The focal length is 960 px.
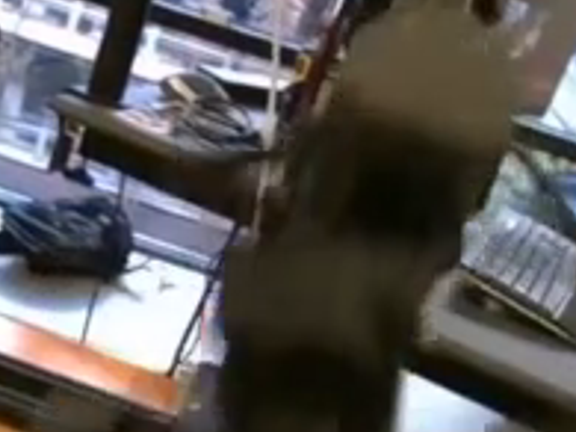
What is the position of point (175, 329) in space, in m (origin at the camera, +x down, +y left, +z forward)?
(0.355, 0.355, 2.941)

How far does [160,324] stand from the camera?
9.687 feet

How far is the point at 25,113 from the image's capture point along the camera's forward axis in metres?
3.478

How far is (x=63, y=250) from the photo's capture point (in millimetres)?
2979

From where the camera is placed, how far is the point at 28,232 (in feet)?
9.792

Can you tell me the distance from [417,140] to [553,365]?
81.4 cm

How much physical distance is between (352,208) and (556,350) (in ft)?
2.797

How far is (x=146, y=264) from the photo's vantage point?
3.333 metres

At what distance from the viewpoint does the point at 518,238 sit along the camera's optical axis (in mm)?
1401

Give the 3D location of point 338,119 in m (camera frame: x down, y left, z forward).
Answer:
(-0.032, -0.016, 0.338)

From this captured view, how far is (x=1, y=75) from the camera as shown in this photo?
136.27 inches

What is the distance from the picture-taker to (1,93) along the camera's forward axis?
347.1 centimetres

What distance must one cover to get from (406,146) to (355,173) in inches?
0.74

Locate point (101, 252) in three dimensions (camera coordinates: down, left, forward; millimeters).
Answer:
(120, 608, 3055)

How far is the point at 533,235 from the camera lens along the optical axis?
145.4cm
